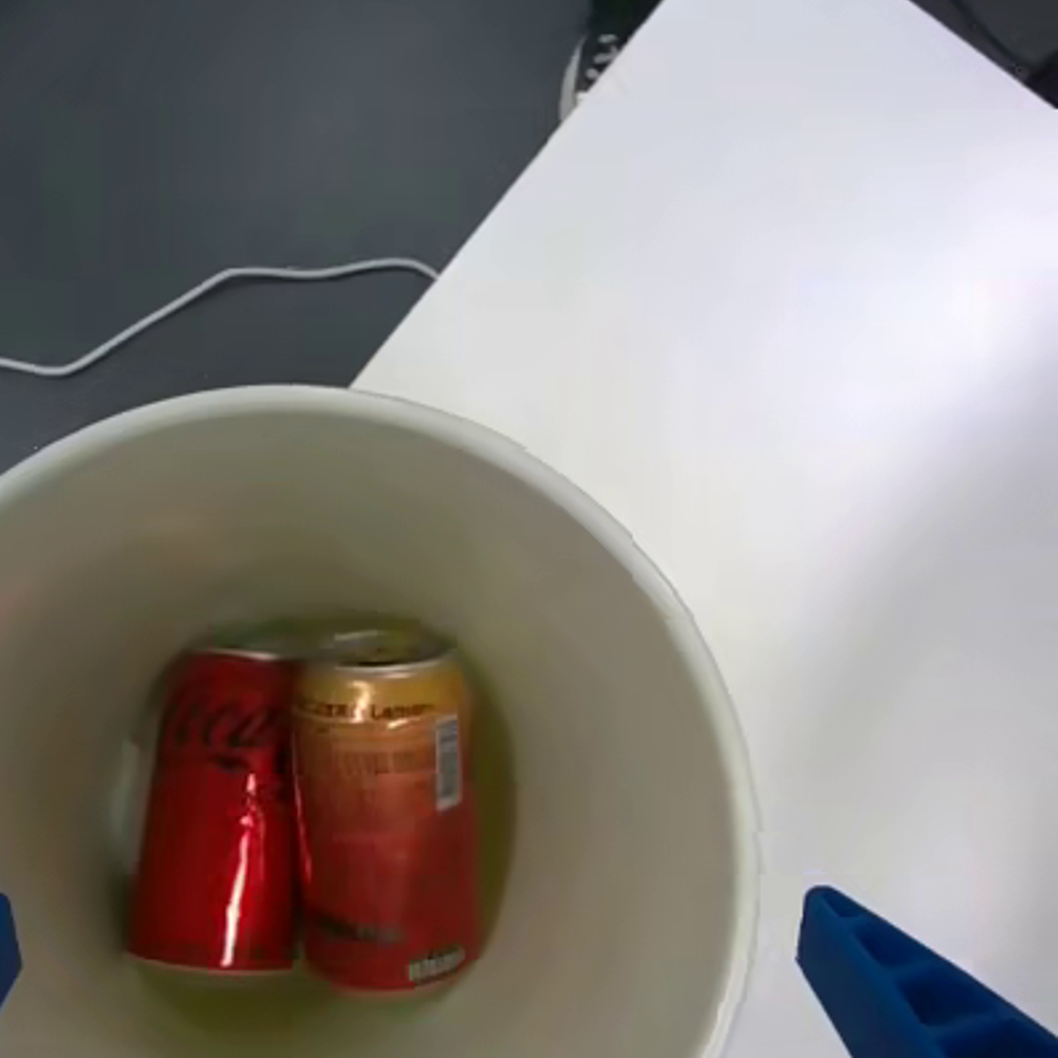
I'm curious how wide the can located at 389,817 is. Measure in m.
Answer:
0.063
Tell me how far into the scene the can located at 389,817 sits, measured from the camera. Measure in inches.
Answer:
13.8
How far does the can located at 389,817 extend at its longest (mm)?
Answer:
121
